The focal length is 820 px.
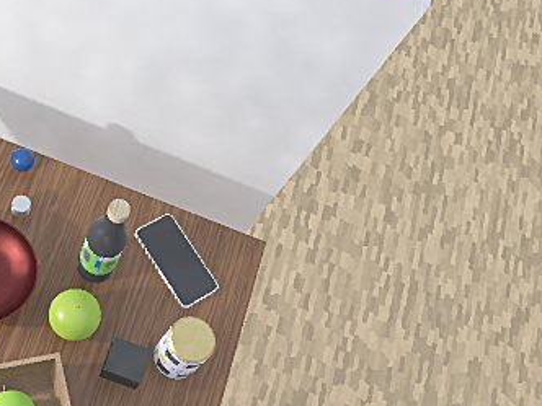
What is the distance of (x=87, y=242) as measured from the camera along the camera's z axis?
4.039ft

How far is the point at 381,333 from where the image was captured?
2.552m

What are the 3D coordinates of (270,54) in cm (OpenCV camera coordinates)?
(-0.3, -22.3, 127.0)

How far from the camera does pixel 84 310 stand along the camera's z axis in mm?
1227

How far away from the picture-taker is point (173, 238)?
1.403m

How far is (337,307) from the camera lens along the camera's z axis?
2538 millimetres

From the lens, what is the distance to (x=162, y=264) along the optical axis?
1375 millimetres

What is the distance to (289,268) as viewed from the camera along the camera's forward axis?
2.539 m

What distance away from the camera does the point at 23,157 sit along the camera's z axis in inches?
52.64

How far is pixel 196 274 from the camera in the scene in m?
1.389
